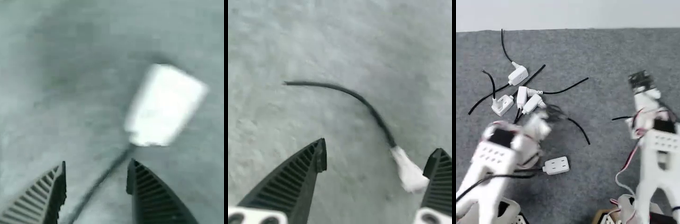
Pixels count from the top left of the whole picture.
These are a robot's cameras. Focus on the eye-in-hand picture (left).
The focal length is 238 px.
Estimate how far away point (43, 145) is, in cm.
18.9
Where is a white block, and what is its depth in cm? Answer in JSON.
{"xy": [165, 105], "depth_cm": 15.5}
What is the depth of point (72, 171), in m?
0.191
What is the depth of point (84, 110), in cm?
18.1
